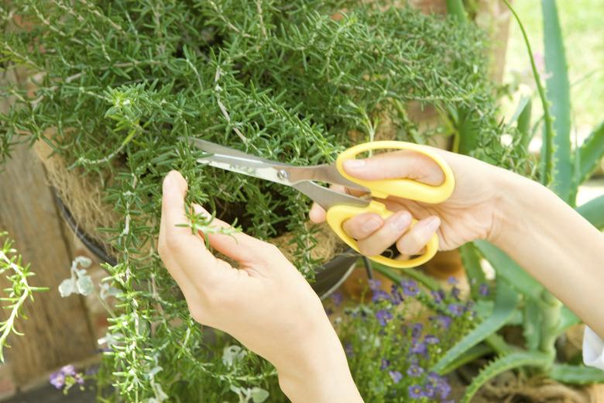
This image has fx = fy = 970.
From the metal scissor blade @ [300, 187] to the scissors @ [338, 175] it is 2.5 cm.
Of the metal scissor blade @ [300, 187] and the scissors @ [338, 175], the one you would call bigger is the scissors.
The scissors @ [338, 175] sits 62.2 cm from the camera.
From where the picture was taken, the metal scissor blade @ [300, 187] is about 62.4 cm away.
